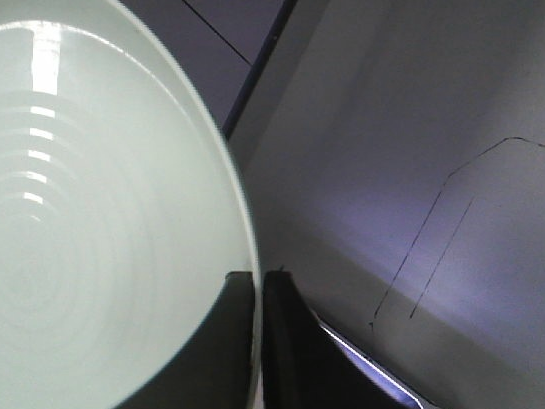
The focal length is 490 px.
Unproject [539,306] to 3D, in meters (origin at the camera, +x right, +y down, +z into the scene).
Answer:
(0.483, 0.184, 0.925)

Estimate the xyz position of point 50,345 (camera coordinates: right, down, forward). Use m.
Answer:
(-0.069, 0.044, 0.156)

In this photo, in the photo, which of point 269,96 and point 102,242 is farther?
point 269,96

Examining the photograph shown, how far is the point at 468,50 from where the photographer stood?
1.022m

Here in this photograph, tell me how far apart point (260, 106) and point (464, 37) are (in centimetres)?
77.4

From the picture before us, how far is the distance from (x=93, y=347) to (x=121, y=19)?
9.7cm

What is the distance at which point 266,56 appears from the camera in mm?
1816

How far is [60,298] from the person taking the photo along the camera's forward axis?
15.4cm

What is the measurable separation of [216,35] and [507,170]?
980 millimetres

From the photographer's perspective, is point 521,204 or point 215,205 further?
point 521,204

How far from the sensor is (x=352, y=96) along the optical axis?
3.721ft

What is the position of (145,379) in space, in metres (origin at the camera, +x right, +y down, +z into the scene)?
(-0.037, 0.051, 0.146)

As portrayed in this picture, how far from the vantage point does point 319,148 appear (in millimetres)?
1123

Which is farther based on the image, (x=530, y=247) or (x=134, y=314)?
(x=530, y=247)

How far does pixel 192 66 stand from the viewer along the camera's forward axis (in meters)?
1.532

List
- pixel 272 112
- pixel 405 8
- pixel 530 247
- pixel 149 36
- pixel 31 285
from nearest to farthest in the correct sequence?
pixel 149 36 → pixel 31 285 → pixel 530 247 → pixel 405 8 → pixel 272 112

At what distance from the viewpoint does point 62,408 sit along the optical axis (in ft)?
0.508

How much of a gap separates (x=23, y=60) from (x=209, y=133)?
68 millimetres

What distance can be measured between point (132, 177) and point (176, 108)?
0.025 m

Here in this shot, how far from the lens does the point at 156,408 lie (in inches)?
2.56

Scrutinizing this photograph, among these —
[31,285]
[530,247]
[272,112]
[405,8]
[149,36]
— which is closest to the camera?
[149,36]

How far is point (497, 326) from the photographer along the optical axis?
3.089 feet
